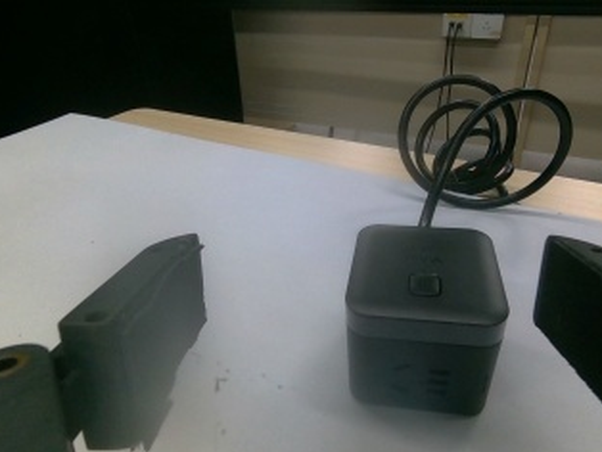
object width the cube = 2 in
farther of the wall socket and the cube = the wall socket
